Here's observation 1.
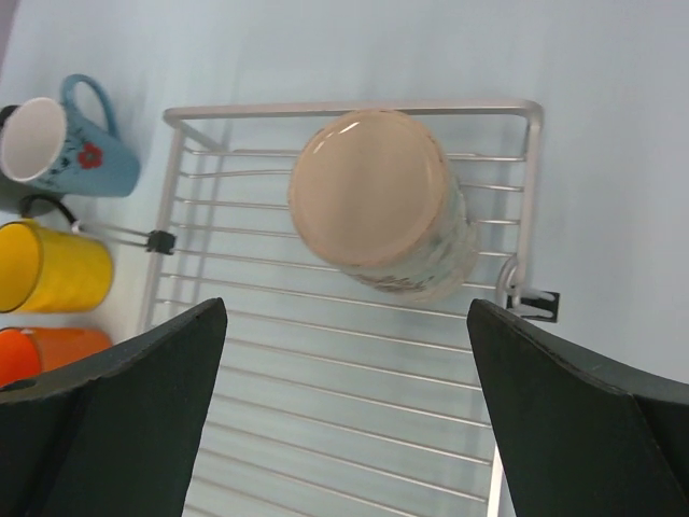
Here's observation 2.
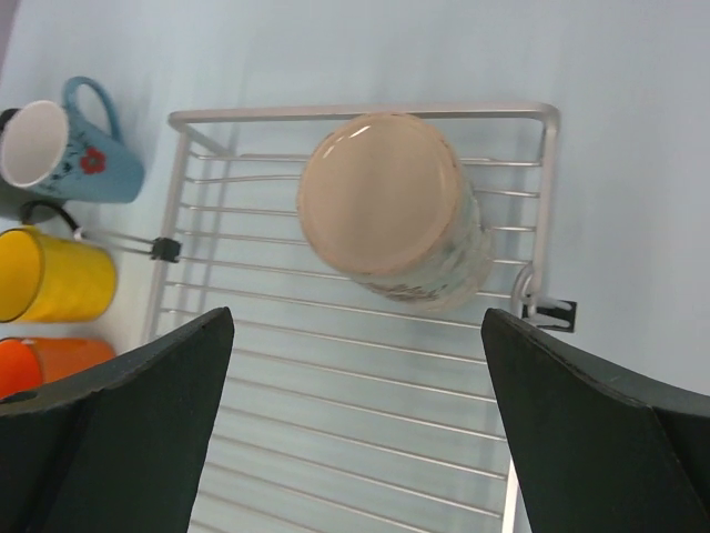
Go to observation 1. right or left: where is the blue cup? left
